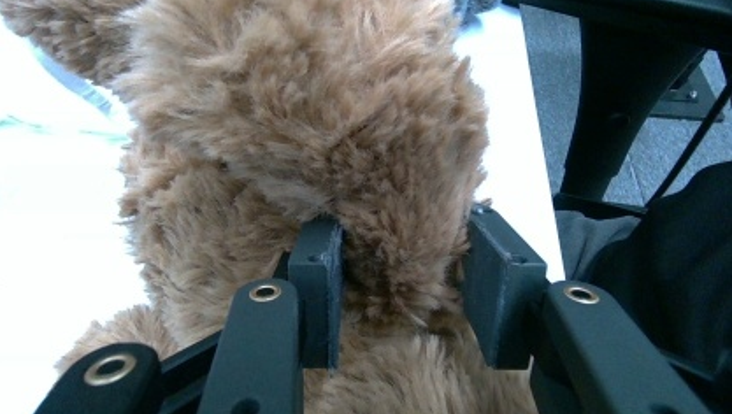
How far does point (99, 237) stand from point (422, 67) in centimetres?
23.4

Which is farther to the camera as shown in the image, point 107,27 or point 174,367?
point 107,27

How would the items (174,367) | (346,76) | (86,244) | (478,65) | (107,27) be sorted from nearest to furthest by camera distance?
(174,367), (346,76), (107,27), (86,244), (478,65)

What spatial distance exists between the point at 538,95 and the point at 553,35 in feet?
0.96

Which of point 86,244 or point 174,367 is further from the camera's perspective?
point 86,244

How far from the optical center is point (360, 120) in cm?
8.4

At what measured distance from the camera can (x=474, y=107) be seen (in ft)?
0.29

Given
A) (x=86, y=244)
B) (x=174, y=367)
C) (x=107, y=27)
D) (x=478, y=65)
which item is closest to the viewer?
(x=174, y=367)

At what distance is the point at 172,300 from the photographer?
0.12 metres

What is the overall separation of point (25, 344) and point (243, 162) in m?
0.20

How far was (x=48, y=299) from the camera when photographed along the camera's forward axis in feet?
0.70

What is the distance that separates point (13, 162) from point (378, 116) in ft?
1.00

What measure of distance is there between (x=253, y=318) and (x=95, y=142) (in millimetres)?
277

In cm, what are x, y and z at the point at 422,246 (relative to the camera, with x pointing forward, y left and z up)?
(9.3, -1.4, -1.0)

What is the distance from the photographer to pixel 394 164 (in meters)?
0.09

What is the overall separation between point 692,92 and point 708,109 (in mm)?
69

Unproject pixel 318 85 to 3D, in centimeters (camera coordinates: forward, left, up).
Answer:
(8.5, 1.1, 2.7)

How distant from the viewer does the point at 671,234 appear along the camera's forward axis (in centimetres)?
28.3

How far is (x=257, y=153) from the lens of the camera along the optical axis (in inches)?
3.52

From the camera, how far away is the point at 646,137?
1.03 metres

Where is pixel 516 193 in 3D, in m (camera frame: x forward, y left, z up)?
(0.236, -0.094, 0.008)

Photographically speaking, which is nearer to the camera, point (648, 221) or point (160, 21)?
point (160, 21)

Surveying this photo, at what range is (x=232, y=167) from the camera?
0.09 metres
